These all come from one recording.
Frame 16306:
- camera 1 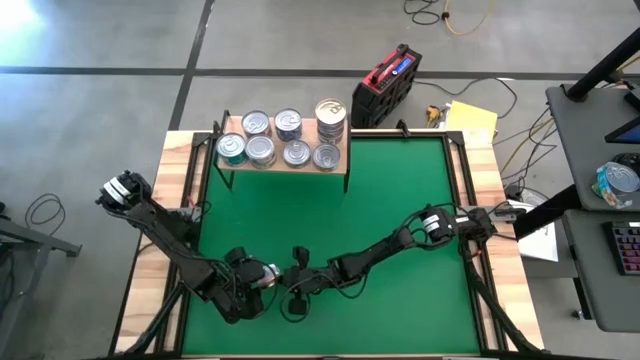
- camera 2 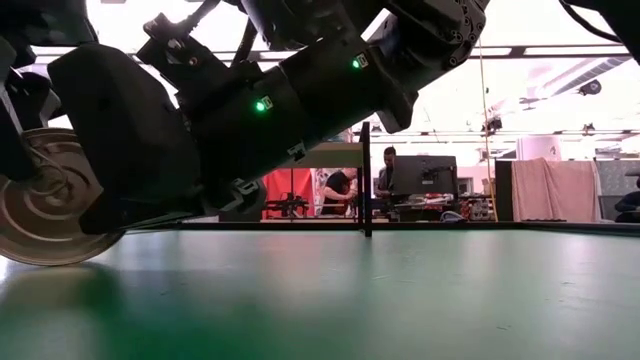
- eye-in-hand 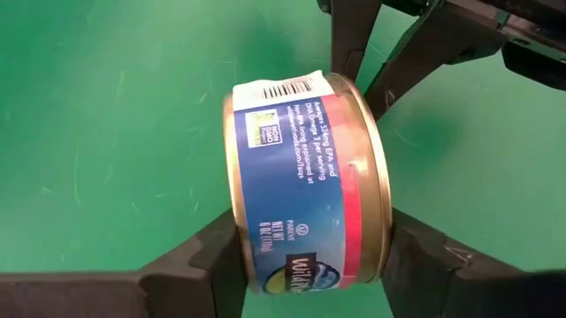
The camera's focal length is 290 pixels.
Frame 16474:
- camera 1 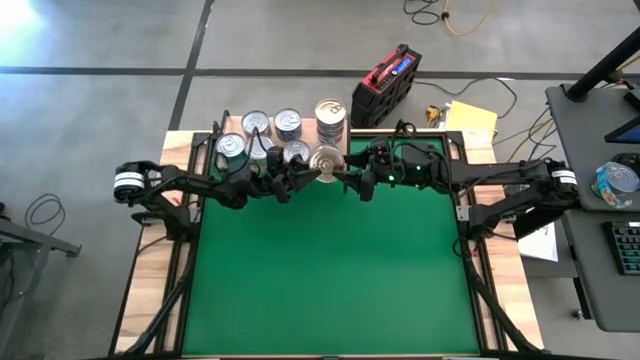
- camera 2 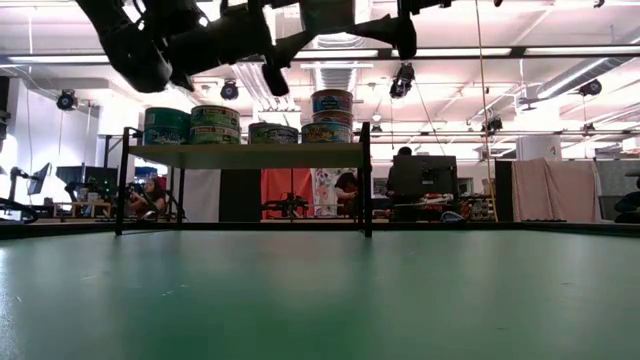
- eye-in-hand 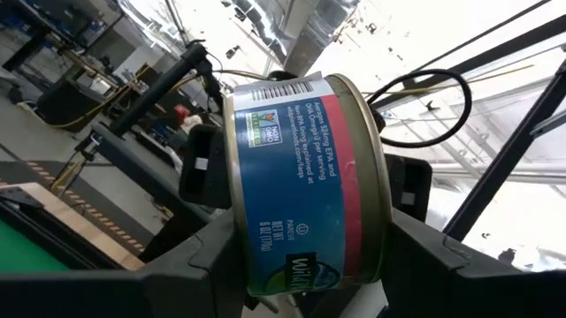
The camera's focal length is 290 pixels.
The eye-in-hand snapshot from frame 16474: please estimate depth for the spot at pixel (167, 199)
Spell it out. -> eighty-six centimetres
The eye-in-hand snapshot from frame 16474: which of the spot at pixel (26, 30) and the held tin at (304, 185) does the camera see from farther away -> the spot at pixel (26, 30)
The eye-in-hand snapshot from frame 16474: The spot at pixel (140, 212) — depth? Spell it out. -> three hundred fifteen centimetres
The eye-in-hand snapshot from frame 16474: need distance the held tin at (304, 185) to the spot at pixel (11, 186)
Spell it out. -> sixty-eight centimetres
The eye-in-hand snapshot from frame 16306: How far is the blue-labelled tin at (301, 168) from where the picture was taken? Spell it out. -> eight centimetres
